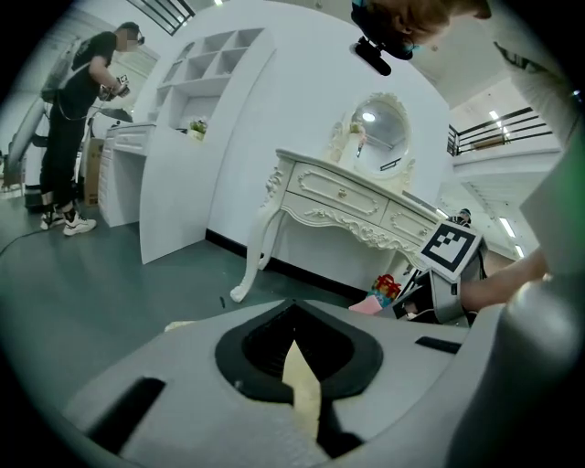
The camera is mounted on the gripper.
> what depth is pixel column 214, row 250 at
About 101.8 cm from the camera.
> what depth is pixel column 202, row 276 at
About 72.8 cm from the camera.
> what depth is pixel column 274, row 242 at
About 95.4 cm from the camera.
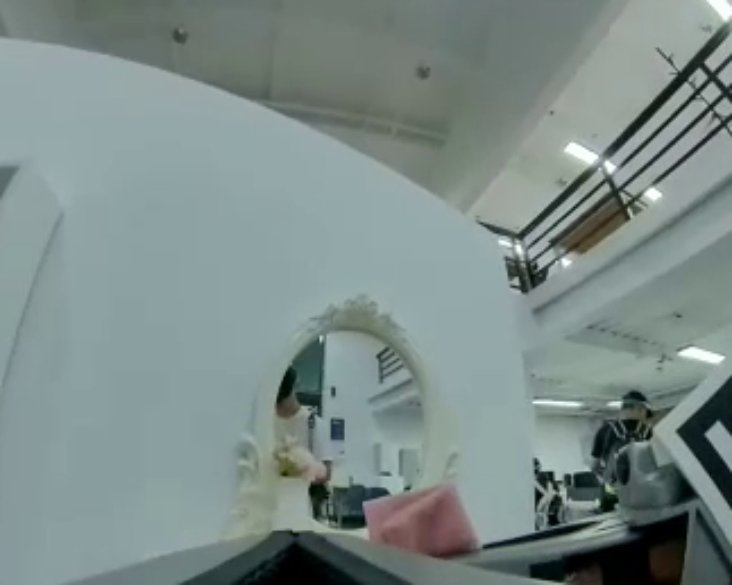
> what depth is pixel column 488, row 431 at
About 102.2 cm from the camera.
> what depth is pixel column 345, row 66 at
About 433.0 cm from the camera.
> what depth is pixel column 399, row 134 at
About 522.3 cm from the camera.
